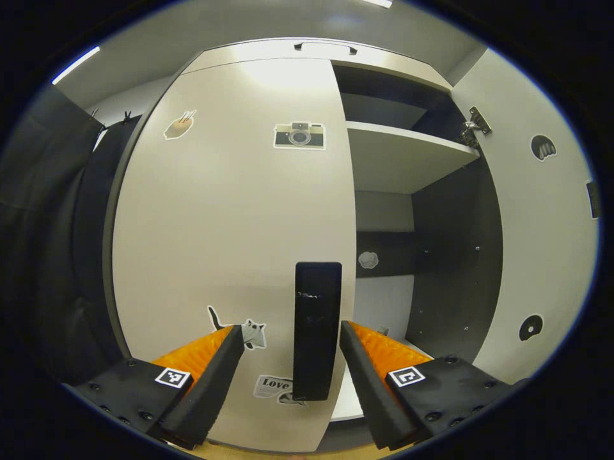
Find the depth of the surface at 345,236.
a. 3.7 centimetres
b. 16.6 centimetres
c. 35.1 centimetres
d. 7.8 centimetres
b
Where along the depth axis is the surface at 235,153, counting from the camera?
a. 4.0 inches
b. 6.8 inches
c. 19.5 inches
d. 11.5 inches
b
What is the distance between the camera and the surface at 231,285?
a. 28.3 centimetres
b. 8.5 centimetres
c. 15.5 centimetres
c
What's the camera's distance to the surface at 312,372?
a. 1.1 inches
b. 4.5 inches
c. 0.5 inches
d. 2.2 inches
b
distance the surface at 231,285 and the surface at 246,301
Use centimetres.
1.9 centimetres
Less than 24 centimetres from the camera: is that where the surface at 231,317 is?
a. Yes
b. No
a
